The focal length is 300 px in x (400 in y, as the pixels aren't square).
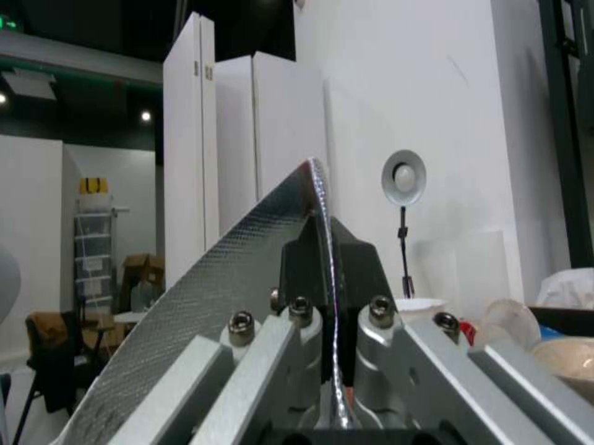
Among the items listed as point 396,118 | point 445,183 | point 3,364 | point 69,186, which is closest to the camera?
point 445,183

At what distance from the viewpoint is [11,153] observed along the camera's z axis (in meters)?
2.955

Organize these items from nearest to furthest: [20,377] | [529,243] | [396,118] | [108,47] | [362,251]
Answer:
[362,251] < [529,243] < [396,118] < [20,377] < [108,47]

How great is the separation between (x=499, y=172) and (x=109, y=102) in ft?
19.861

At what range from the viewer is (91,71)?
3888mm

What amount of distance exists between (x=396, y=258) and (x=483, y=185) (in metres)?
0.423

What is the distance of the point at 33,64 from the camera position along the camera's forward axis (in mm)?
3637

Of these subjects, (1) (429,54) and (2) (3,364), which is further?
(2) (3,364)

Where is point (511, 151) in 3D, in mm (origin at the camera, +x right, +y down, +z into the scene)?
(626, -166, 883)

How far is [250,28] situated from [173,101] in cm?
348.2

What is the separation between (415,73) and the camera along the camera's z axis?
1.164 meters

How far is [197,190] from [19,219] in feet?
9.582

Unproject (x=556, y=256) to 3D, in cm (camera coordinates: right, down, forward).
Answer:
(78.9, 7.0, 91.7)

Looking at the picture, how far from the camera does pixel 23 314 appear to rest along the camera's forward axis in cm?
283.6

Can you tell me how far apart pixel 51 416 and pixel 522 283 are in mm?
2958

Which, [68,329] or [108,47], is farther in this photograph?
[108,47]

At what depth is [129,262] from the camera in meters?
4.386

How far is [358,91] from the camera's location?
146.3 cm

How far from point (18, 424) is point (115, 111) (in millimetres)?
4562

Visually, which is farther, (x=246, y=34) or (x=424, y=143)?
(x=246, y=34)

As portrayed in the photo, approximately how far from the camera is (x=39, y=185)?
3032 millimetres

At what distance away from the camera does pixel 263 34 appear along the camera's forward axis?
14.872 ft

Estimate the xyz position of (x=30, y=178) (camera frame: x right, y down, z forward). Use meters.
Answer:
(-2.724, -0.362, 3.002)
